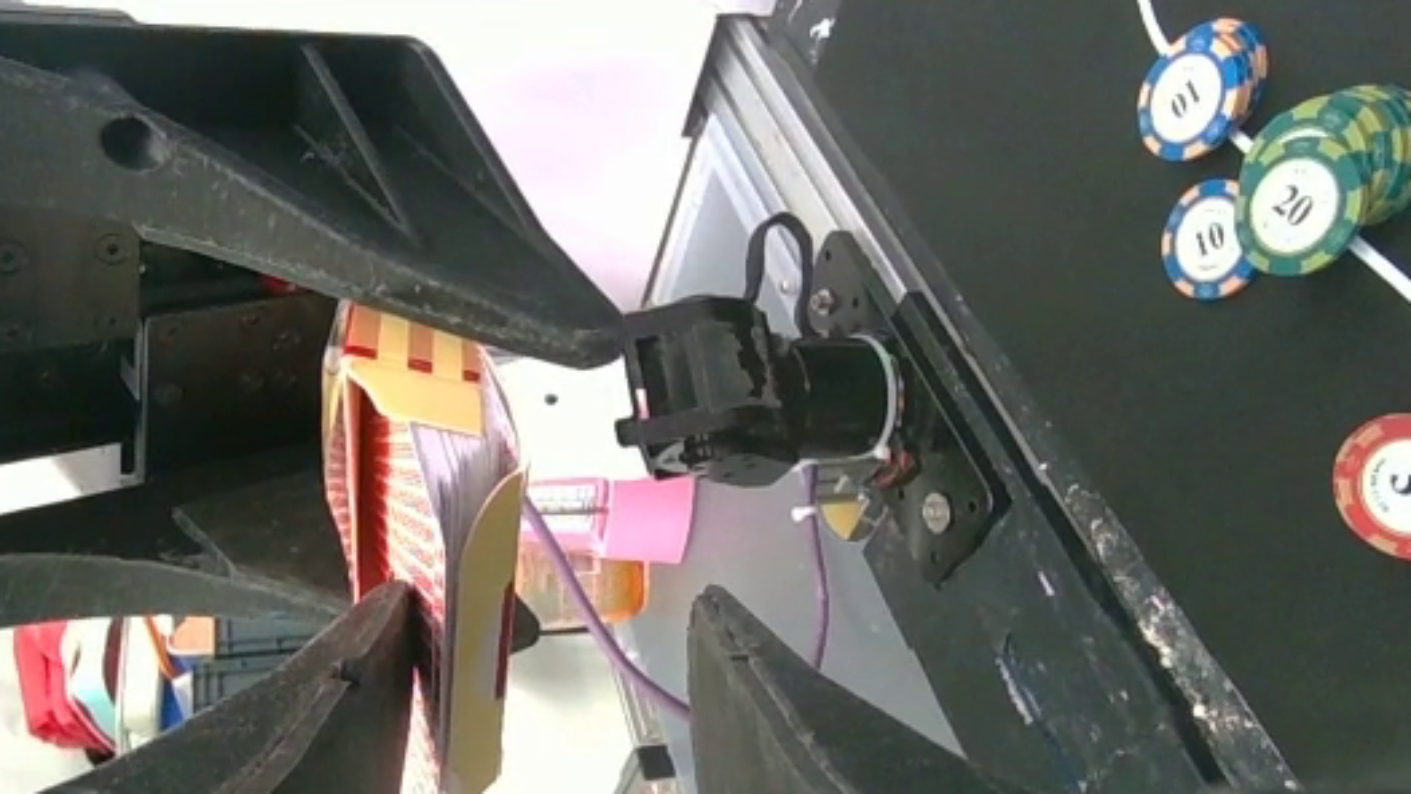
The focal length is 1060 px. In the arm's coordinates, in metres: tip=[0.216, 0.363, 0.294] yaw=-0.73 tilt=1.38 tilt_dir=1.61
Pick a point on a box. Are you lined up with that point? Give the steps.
Box: pixel (406, 494)
Going straight down, the gripper lands at: (551, 603)
Offset right in the image ≈ -0.004 m
Offset up in the image ≈ 0.015 m
Image right, in the arm's axes = (cos(yaw), sin(yaw)) = (cos(-0.73), sin(-0.73)) = (0.745, -0.667)
Image up, in the arm's axes = (-sin(yaw), cos(yaw)) = (0.667, 0.745)
Move = offset right · image right + offset up · image up = -0.004 · (0.745, -0.667) + 0.015 · (0.667, 0.745) = (0.007, 0.014) m
Target = tip + move = (0.216, 0.363) + (0.007, 0.014) = (0.223, 0.377) m
Length of the move = √(0.007² + 0.014²) = 0.016 m
Lined up (within 0.02 m)? 0.016 < 0.02, so yes
